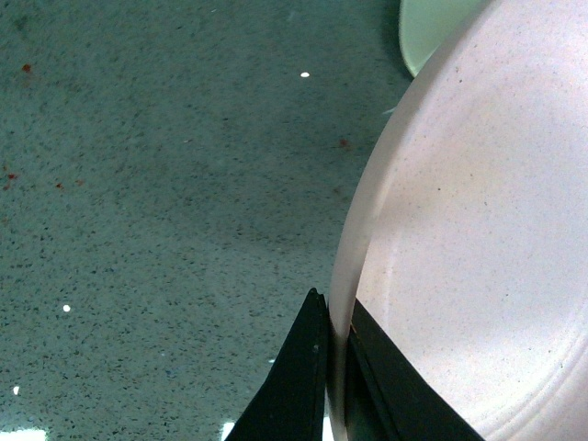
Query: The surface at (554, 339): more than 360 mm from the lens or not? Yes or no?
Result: No.
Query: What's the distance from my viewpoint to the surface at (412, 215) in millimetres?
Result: 115 mm.
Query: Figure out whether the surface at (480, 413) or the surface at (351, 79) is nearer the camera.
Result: The surface at (480, 413).
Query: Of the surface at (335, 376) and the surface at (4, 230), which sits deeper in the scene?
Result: The surface at (4, 230).
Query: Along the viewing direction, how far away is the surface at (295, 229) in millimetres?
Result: 297 mm.
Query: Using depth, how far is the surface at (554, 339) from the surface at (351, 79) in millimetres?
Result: 250 mm.
